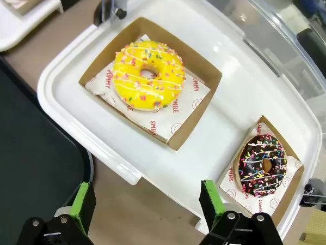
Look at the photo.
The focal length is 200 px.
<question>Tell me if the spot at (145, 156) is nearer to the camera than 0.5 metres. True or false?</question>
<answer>True</answer>
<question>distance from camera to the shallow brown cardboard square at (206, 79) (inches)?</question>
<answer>About 10.8 inches</answer>
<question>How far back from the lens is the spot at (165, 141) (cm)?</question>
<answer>About 24.7 centimetres</answer>
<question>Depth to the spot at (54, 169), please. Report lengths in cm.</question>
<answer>About 23.8 centimetres</answer>
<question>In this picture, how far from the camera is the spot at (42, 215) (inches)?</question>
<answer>About 8.9 inches</answer>
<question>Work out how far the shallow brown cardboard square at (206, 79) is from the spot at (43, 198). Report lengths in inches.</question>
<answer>About 11.3 inches</answer>
